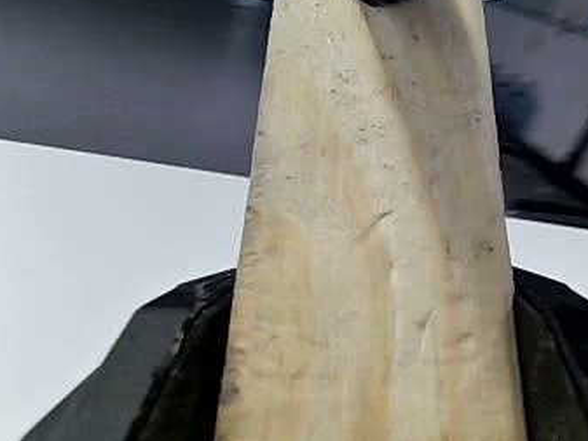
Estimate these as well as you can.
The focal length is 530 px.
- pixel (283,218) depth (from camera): 3.1 in
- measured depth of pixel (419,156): 3.1 in
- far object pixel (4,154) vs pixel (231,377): pixel (4,154)
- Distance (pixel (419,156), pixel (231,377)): 1.6 in
